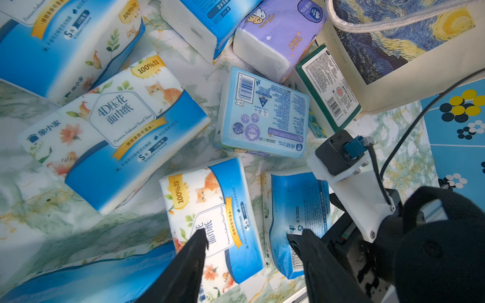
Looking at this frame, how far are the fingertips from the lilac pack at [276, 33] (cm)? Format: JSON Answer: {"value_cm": 25.7}
